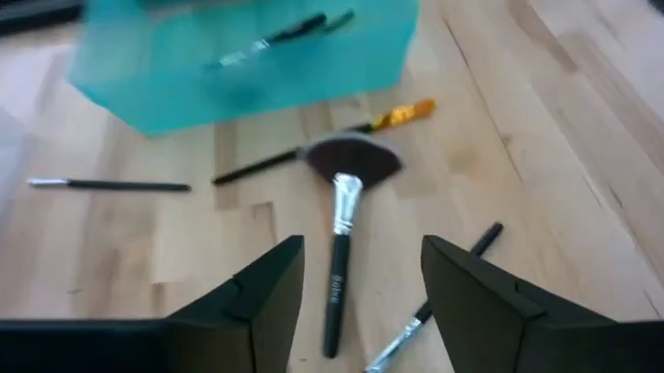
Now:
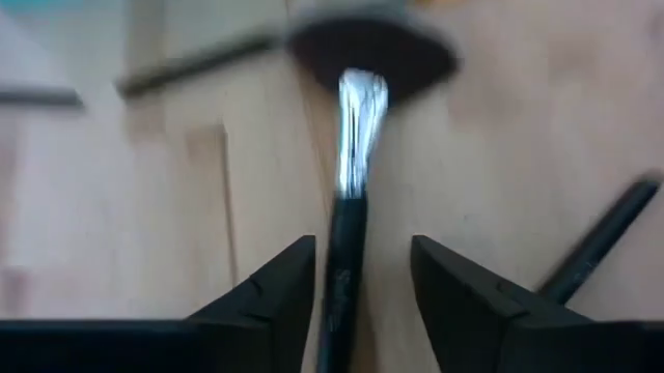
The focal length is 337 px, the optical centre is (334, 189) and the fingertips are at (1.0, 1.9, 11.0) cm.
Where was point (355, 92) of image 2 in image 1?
[343, 184]
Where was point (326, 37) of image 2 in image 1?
[327, 152]
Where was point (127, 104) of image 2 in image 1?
[216, 191]
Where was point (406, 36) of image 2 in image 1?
[372, 148]
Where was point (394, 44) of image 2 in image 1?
[366, 155]
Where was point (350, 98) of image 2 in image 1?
[340, 187]
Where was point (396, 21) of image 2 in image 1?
[367, 139]
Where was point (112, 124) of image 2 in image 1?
[209, 202]
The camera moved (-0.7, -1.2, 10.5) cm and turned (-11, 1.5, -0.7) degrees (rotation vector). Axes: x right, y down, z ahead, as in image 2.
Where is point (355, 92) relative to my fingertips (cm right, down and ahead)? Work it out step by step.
In image 1: (343, 184)
Lens distortion: small
Without the rotation = (343, 184) rotated by (11, -1.5, 0.7) degrees = (335, 118)
Disparity in y = 118 - 92 = 26 px
Pixels from centre = 118 - 189 = -71 px
Depth = (focal length * move down - pixels from centre * move ahead) / disparity = (337 * (-1.2) - (-71) * 10.5) / 26 = (-404.4 - (-745.5)) / 26 = 341.1 / 26 = 13.1 cm
Right of the camera = (x - centre x) * depth / focal length = (355 - 334) * 13.1 / 337 = 0.8 cm
Down from the camera = (y - centre y) * depth / focal length = (92 - 189) * 13.1 / 337 = -3.8 cm
From the fingertips = (right, down, depth) - fingertips = (0.8, -3.8, 13.1) - (1.0, 1.9, 11.0) = (-0.2, -5.7, 2.1) cm
Between the fingers? no
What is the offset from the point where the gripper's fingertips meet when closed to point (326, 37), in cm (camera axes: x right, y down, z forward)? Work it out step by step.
In image 1: (327, 152)
Lens distortion: small
Without the rotation = (327, 152) rotated by (11, -1.5, 0.7) degrees = (319, 84)
Disparity in y = 84 - 37 = 47 px
Pixels from centre = 84 - 189 = -105 px
Depth = (focal length * move down - pixels from centre * move ahead) / disparity = (337 * (-1.2) - (-105) * 10.5) / 47 = (-404.4 - (-1102.5)) / 47 = 698.1 / 47 = 14.9 cm
Right of the camera = (x - centre x) * depth / focal length = (326 - 334) * 14.9 / 337 = -0.4 cm
Down from the camera = (y - centre y) * depth / focal length = (37 - 189) * 14.9 / 337 = -6.7 cm
From the fingertips = (right, down, depth) - fingertips = (-0.4, -6.7, 14.9) - (1.0, 1.9, 11.0) = (-1.4, -8.6, 3.9) cm
Between the fingers? no
